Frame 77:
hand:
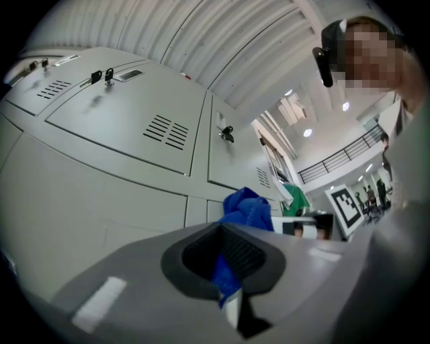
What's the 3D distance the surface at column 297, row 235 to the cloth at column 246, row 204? 0.072 m
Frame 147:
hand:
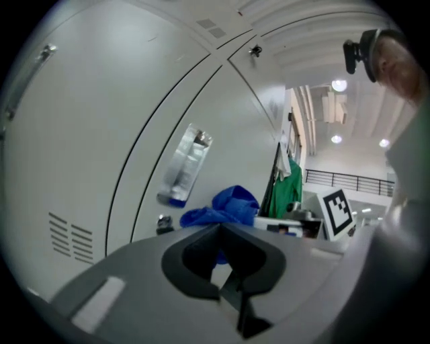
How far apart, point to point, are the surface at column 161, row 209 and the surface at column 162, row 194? 0.021 m
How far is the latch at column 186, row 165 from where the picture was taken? 0.131 m
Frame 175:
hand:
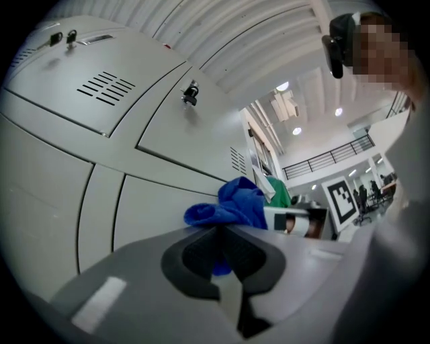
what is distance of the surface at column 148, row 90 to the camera 0.117 m
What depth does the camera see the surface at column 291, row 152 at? 5.170 m
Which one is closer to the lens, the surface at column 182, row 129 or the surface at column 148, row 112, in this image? the surface at column 148, row 112
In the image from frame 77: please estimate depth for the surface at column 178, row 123 0.179 m
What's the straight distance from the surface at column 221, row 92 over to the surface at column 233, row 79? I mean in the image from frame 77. 0.240 m
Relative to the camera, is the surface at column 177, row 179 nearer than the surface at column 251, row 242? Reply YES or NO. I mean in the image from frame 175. NO
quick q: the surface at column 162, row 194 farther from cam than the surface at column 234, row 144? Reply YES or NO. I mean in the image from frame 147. NO
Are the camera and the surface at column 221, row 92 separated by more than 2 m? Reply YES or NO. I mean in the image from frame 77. NO
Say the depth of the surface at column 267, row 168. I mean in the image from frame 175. 3.416 m
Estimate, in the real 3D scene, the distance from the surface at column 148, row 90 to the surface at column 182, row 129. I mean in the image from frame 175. 0.090 m
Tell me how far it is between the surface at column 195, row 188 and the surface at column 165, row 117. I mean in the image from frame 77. 0.143 m
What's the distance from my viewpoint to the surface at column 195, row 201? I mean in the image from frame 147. 0.147 m
